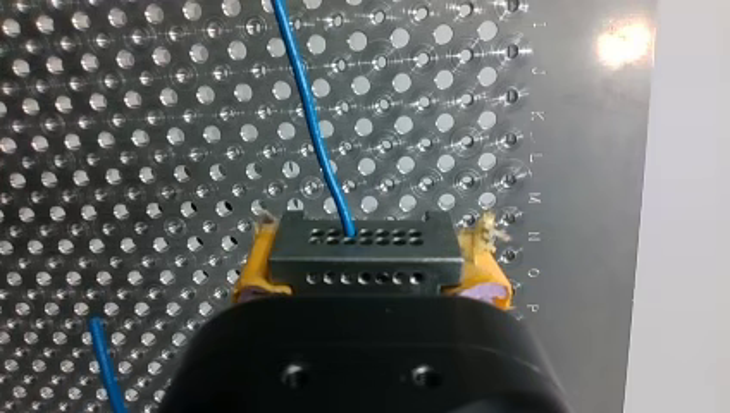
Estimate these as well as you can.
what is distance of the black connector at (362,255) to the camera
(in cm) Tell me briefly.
The z-distance from the camera to the black connector at (362,255) is 12.2 cm.

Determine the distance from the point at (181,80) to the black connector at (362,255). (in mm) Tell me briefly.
The straight-line distance between the point at (181,80) and the black connector at (362,255) is 187 mm.

